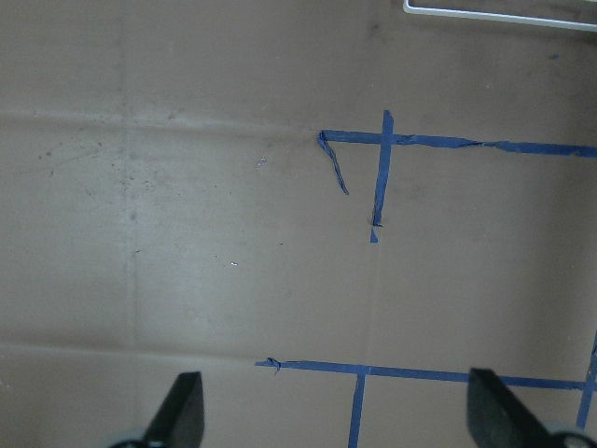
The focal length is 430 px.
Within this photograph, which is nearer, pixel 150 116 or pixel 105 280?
pixel 150 116

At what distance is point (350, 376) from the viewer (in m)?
0.46

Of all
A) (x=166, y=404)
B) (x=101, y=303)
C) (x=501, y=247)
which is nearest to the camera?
(x=166, y=404)

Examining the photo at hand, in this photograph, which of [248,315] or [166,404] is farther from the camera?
[248,315]

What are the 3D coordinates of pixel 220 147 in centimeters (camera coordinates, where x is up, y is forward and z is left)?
(7.4, 42.1, 7.7)

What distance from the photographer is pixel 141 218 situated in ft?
1.44

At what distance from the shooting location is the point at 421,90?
1.323 feet

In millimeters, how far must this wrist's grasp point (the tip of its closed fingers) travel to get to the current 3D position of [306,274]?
283

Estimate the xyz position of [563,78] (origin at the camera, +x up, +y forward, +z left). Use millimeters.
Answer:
(133, 397, -242)

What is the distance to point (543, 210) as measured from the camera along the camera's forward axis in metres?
0.42

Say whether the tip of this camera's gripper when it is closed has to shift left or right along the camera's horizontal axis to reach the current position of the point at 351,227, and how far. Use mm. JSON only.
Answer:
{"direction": "right", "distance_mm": 39}

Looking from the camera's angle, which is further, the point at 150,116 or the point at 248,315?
the point at 248,315

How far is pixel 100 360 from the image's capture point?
47.2cm

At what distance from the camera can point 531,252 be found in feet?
1.41

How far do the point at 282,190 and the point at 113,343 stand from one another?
0.814 feet

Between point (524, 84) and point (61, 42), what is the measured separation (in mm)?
434

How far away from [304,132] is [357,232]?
0.367ft

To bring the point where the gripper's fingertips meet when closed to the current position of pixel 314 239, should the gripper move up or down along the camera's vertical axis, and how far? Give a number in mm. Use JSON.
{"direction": "up", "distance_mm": 42}

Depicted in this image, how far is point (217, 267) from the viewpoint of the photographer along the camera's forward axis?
0.45 metres

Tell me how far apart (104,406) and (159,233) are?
0.21 meters

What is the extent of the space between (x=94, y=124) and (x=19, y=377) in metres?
0.30

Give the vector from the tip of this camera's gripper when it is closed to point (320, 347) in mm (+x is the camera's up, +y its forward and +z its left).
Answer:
(-73, 298, -9)

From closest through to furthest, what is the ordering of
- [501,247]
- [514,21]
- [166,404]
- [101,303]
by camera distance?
[166,404]
[514,21]
[501,247]
[101,303]

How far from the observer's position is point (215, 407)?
0.48 metres

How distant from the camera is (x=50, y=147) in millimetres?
427

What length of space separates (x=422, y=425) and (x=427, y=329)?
112mm

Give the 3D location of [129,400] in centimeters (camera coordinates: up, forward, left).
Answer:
(-19.6, 48.0, 19.0)
